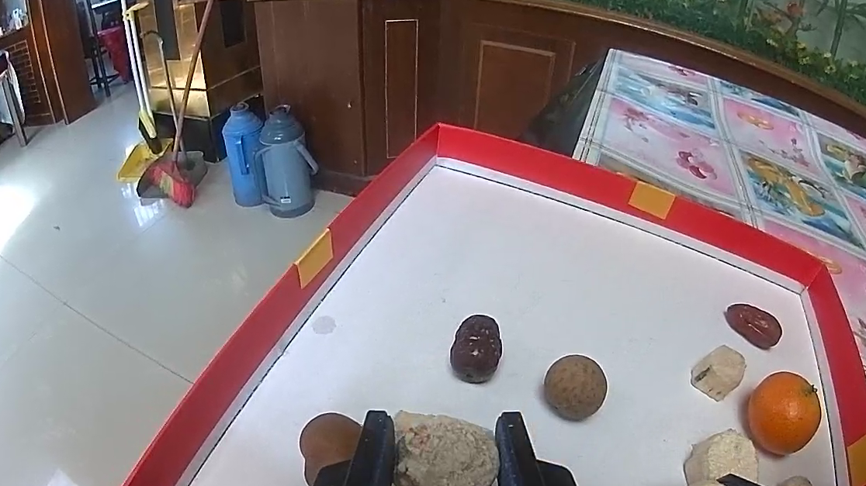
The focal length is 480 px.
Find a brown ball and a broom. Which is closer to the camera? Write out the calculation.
Brown ball: at (575, 386), depth ≈ 15.8 cm
Broom: at (169, 176), depth ≈ 159.1 cm
Depths: 15.8 < 159.1
Closer to the camera: brown ball
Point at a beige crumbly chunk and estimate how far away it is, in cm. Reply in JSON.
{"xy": [445, 466], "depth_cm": 11.1}
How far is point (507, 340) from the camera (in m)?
0.193
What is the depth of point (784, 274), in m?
0.240
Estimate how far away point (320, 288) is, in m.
0.196
